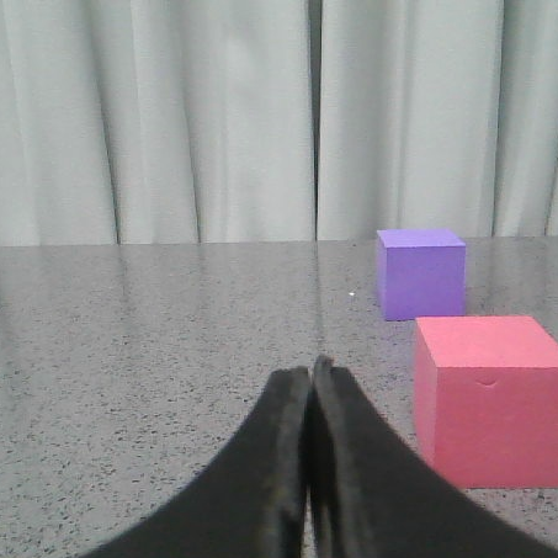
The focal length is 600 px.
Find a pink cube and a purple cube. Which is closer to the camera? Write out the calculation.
Pink cube: pixel (495, 381), depth ≈ 26.1 cm
Purple cube: pixel (419, 261), depth ≈ 46.0 cm
Depths: 26.1 < 46.0
Answer: pink cube
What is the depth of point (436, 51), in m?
0.67
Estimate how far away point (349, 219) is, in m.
0.73
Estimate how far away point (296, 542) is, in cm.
7.4
